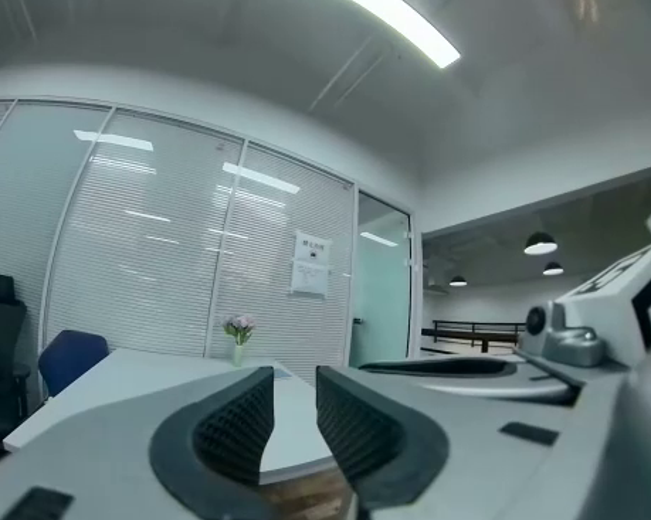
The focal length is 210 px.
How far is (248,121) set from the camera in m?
1.520

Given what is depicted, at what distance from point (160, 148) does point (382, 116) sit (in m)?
2.561

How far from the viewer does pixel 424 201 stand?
254.1cm

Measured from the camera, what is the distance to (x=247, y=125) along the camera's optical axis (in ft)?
4.951

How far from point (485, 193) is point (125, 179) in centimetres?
307.8

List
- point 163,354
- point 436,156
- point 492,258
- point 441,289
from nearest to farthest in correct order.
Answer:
point 163,354 < point 436,156 < point 492,258 < point 441,289

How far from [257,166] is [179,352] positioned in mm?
1437

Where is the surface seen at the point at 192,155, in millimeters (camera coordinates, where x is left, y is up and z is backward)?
(936, 765, -1249)

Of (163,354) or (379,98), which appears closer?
(163,354)

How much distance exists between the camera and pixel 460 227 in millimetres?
2166

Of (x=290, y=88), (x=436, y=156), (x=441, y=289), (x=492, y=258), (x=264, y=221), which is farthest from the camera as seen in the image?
(x=441, y=289)

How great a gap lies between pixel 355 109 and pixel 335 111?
330mm

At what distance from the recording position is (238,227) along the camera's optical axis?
1379 mm

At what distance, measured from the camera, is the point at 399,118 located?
2.477 m

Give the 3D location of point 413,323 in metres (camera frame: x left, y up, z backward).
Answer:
(-0.938, -0.669, -2.167)

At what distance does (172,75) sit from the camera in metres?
1.177

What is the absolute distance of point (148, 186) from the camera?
3.476 ft

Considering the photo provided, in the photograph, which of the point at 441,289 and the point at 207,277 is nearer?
the point at 207,277

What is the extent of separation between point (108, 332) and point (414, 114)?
3.709 meters

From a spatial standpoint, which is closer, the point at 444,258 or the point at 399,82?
the point at 399,82

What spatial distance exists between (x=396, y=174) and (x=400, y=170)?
0.466 ft

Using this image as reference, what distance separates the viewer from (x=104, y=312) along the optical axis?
82.7cm

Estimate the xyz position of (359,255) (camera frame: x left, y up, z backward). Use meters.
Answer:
(-0.318, 0.039, -1.990)
